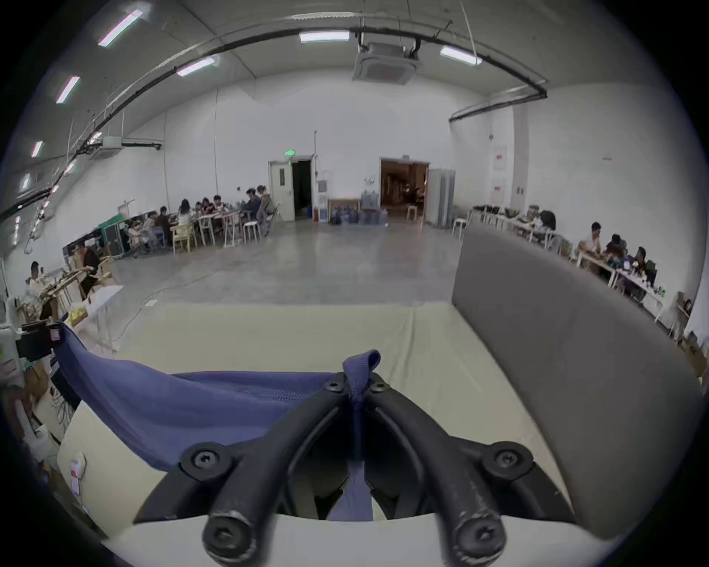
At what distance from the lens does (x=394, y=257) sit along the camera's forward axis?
3.593 m

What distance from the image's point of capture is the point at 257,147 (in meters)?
5.303

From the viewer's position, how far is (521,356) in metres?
0.572

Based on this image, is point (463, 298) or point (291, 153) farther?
point (291, 153)

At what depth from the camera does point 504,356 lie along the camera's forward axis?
0.672 metres

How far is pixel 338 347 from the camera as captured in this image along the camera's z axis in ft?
2.844

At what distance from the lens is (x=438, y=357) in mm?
796

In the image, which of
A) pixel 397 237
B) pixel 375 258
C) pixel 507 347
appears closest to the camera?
pixel 507 347

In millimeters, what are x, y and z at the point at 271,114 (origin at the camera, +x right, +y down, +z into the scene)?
(-2615, -5299, 4850)

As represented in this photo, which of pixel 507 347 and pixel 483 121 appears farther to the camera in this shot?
pixel 483 121

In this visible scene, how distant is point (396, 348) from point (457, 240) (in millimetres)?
4827

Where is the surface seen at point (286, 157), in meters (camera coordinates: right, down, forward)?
(-2.118, -3.949, 5.586)

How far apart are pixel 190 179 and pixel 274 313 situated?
7.854 metres

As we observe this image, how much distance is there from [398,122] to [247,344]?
7.264 metres

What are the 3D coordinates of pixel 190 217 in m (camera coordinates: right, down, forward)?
(-3.944, -1.594, 3.892)

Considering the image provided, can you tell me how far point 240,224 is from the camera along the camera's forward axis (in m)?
4.812

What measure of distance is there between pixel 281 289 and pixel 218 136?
6.587 meters

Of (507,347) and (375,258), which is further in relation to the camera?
(375,258)

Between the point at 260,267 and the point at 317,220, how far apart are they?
3.804 meters

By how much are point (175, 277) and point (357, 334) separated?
363.5 centimetres

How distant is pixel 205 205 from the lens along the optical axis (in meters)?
4.846

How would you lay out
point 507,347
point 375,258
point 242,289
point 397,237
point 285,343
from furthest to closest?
point 397,237
point 375,258
point 242,289
point 285,343
point 507,347

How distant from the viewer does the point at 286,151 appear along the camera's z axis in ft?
18.050
